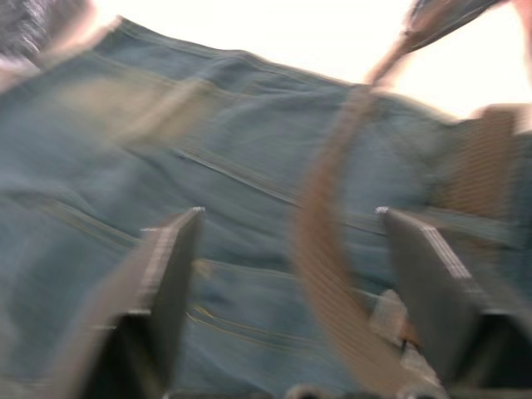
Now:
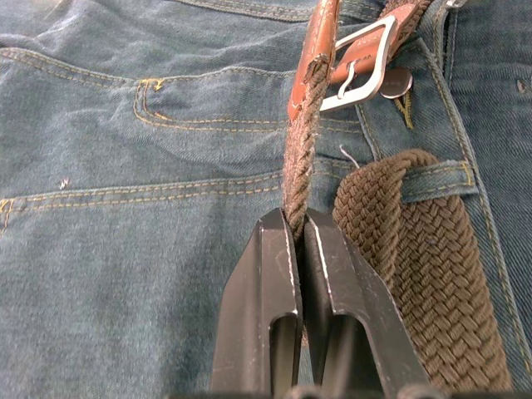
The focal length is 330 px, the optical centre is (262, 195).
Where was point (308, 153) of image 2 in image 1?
moved
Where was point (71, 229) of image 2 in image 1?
out of view
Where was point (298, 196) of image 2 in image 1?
moved
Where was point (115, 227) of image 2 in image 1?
out of view
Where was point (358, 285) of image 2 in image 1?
on the gripper
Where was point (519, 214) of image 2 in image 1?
out of view
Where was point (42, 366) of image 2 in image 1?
out of view
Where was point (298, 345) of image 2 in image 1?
on the gripper
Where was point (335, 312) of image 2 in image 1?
on the gripper
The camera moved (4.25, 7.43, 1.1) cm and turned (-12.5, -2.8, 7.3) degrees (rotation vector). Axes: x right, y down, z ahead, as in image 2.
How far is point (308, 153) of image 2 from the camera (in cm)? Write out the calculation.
Same point in image 1: it moved, so can't triangulate
Depth by eye ~ 7.9 cm
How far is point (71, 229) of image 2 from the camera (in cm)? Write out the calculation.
Same point in image 1: out of view, so can't triangulate
Depth by eye ~ 16.9 cm
